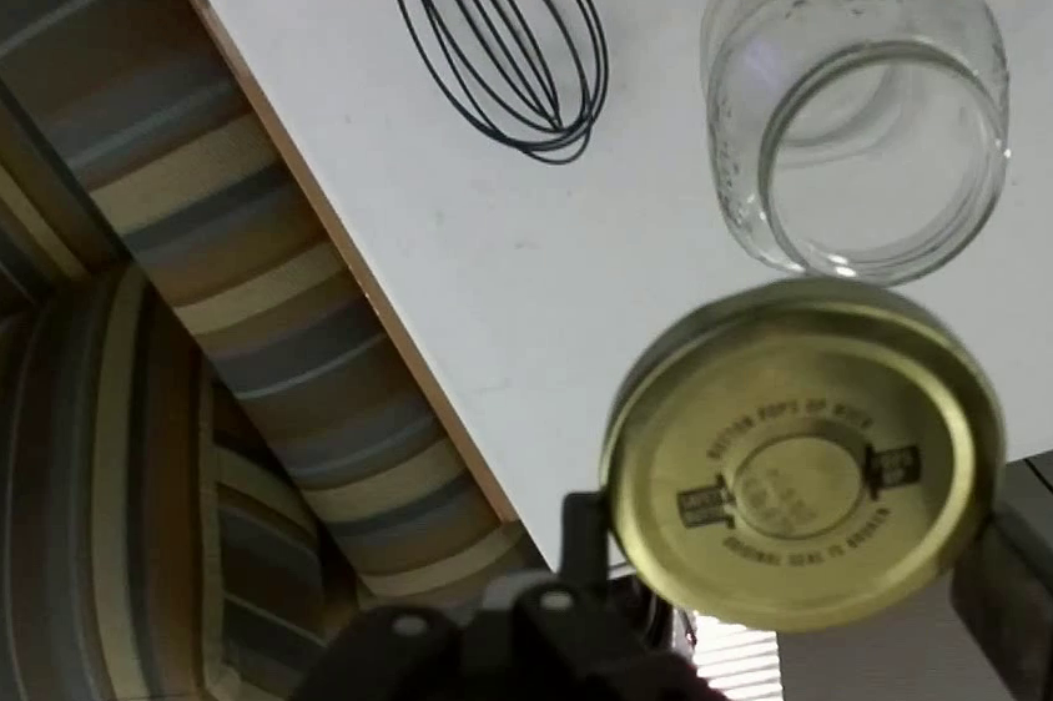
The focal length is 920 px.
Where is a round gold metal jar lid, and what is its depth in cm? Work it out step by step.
Pixel: (806, 435)
Edges: (747, 291), (856, 619)
Size in the image = √((856 − 747)² + (619 − 291)²) = 346 px
Actual size ≈ 6.0 cm
Depth = focal length × actual size ÷ size in the image = 920 × 6.0 ÷ 346 = 16.0 cm
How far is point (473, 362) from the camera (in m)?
0.456
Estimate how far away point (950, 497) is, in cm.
15.2
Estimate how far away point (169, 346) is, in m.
0.580
